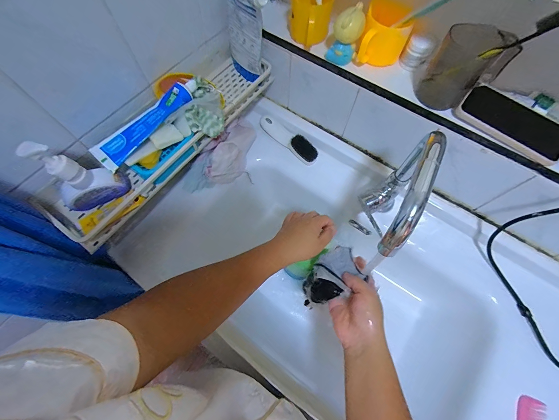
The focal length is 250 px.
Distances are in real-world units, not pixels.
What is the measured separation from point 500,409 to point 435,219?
330mm

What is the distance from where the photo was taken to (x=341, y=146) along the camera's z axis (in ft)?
1.876

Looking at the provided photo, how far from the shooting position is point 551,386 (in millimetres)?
416

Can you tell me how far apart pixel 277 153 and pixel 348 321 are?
0.385 m

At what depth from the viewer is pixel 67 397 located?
0.580 feet

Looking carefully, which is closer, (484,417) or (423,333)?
(484,417)

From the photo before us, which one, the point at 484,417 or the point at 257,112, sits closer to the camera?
the point at 484,417

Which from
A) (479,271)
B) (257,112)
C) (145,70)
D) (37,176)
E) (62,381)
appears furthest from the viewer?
(257,112)

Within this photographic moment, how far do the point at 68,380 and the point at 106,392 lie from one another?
1.29 inches

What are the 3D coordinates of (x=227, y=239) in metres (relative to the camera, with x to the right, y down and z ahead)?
(-0.131, 0.074, 0.631)

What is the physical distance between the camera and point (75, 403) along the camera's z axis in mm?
180

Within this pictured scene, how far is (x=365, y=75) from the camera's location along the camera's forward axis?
44.2cm

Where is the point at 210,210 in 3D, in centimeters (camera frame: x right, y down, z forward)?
(-16.2, 0.1, 58.7)

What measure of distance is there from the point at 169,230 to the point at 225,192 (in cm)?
14.9

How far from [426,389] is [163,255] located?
23.11 inches

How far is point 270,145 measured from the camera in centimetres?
58.4

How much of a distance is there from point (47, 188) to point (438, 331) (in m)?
0.746

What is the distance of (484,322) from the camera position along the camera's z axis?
1.515 feet

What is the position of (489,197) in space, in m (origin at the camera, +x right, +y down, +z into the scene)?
(0.382, -0.024, 0.467)

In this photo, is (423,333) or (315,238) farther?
(423,333)

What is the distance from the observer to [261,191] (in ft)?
2.036

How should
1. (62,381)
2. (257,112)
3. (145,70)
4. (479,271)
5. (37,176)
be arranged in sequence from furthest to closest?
1. (257,112)
2. (479,271)
3. (145,70)
4. (37,176)
5. (62,381)

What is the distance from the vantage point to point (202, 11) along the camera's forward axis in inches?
17.82
